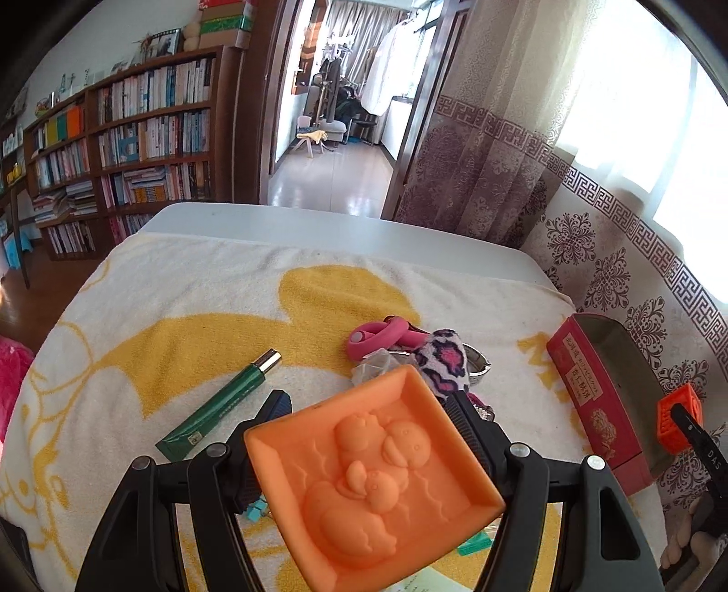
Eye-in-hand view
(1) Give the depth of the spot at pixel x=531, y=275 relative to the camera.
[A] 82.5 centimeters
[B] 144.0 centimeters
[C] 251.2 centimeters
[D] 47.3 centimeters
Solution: [D]
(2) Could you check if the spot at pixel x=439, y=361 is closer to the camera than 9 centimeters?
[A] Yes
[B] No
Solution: [B]
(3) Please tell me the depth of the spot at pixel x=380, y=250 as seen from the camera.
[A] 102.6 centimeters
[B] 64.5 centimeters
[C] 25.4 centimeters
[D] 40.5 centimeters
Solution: [D]
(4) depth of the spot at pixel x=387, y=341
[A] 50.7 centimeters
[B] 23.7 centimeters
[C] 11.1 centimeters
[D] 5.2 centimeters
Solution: [B]
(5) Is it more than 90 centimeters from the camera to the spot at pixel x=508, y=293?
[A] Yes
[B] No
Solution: [B]
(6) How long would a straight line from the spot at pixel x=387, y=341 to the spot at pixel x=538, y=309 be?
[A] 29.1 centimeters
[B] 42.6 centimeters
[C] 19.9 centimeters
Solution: [A]
